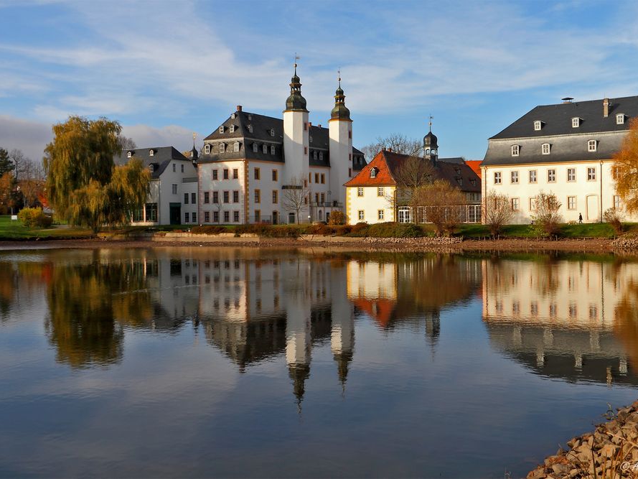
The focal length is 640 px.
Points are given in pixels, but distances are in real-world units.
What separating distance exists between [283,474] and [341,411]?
228 cm

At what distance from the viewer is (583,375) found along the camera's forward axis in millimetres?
11585

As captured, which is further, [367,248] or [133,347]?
[367,248]

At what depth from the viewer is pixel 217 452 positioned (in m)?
8.48

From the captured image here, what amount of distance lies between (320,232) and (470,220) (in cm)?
1538

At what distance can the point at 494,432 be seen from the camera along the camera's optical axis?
353 inches

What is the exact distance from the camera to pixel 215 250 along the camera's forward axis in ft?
164

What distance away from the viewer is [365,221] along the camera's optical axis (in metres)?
61.9

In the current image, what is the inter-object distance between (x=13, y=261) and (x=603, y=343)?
35.3 m

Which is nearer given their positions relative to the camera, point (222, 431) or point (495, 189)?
point (222, 431)

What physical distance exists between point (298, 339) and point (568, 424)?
23.6 feet

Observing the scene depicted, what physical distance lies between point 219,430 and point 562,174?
50.9m

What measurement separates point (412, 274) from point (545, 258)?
38.0 ft

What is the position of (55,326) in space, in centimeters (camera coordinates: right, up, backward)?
(-701, -231, -1708)

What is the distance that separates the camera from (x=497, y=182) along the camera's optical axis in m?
57.3

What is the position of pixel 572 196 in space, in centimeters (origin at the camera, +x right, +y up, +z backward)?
(2130, 362, -5377)

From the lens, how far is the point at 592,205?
5279 centimetres

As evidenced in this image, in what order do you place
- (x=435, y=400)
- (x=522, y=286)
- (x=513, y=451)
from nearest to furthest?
(x=513, y=451), (x=435, y=400), (x=522, y=286)

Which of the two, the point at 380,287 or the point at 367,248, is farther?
the point at 367,248

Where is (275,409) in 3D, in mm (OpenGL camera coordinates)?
(-676, -2671, -10066)

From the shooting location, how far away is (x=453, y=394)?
34.9 feet

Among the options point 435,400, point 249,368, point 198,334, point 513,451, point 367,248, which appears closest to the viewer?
point 513,451

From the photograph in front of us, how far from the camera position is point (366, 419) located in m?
9.57
